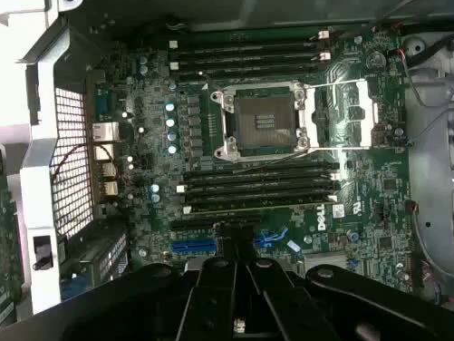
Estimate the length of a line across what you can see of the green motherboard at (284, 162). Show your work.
Real size ≈ 29.9 cm
Endpoints: (101, 172), (407, 156)
Apparent size = √((407 - 101)² + (172 - 156)²) = 306 px
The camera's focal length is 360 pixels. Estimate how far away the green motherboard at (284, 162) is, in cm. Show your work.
Distance from the camera = focal length · real size / apparent size = 360 · 29.9 / 306 = 35.2 cm
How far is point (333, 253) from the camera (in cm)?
35.2
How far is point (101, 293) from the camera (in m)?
0.090
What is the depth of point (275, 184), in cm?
35.1
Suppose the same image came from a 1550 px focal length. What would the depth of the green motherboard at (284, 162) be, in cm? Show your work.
Distance from the camera = focal length · real size / apparent size = 1550 · 29.9 / 306 = 151.5 cm
